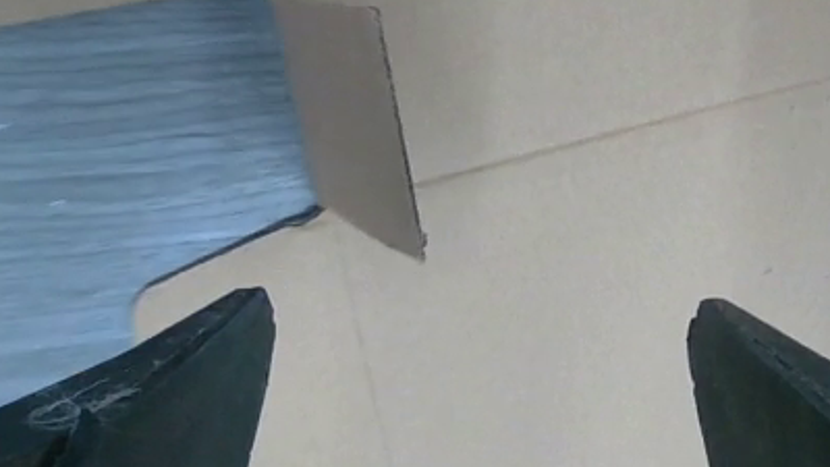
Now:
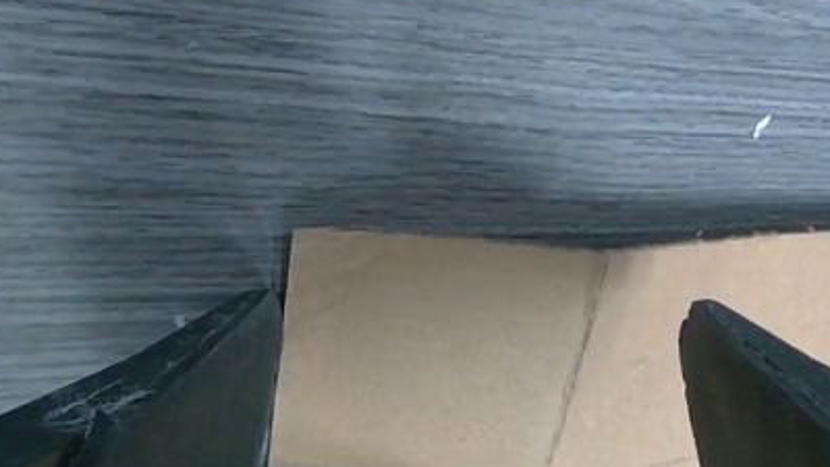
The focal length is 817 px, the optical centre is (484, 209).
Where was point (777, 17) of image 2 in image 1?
out of view
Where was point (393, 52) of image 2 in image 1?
out of view
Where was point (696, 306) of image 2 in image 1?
on the gripper
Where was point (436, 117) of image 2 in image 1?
out of view
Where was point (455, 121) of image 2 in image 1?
out of view
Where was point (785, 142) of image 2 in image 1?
out of view
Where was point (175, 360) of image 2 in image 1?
on the gripper
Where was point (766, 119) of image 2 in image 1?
out of view
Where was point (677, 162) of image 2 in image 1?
out of view
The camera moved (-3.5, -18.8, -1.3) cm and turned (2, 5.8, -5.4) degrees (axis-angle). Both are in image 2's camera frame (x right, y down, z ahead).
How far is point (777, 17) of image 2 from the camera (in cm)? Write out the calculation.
Match in image 1: out of view, so can't triangulate
Depth by eye ≈ 17.7 cm
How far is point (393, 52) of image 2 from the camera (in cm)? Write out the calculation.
Match in image 1: out of view, so can't triangulate
Depth by eye ≈ 14.4 cm
